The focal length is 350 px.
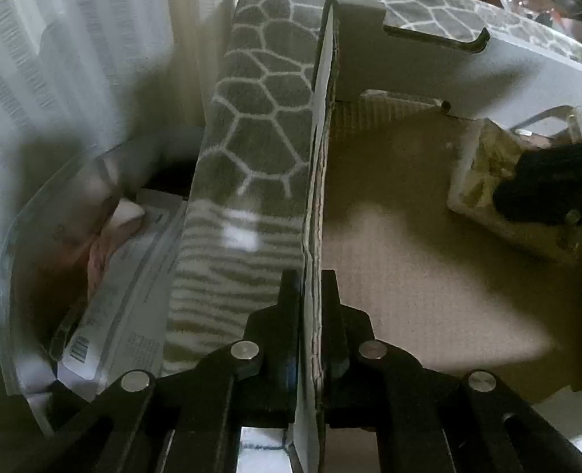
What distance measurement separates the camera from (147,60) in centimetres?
31.3

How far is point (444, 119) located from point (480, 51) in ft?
0.154

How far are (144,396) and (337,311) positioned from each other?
0.055 m

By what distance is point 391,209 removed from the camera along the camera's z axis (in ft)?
0.496

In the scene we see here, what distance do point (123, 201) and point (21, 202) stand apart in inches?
6.40

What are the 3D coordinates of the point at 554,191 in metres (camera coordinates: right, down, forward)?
(0.105, -0.015, 0.111)

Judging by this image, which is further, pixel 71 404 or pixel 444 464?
pixel 71 404

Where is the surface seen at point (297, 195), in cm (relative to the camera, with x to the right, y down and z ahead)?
(0.3, -1.8, 15.8)

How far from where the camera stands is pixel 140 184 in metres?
0.457

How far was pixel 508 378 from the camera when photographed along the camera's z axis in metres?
0.126

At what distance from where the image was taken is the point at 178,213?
1.467ft

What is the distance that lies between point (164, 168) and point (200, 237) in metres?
0.367

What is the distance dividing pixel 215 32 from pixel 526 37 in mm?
294

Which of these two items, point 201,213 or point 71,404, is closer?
point 201,213

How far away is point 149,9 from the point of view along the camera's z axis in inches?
10.30

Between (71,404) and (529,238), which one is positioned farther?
(71,404)

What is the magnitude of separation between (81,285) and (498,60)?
0.485 metres

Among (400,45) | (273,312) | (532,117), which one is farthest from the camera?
(532,117)

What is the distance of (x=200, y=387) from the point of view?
2.77 inches

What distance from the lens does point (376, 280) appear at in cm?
14.0

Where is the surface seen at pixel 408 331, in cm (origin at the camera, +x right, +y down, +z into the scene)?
(4.6, 3.9, 13.3)

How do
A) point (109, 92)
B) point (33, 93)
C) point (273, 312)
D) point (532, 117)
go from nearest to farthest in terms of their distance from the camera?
point (273, 312)
point (532, 117)
point (33, 93)
point (109, 92)

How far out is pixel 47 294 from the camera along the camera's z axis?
1.140ft
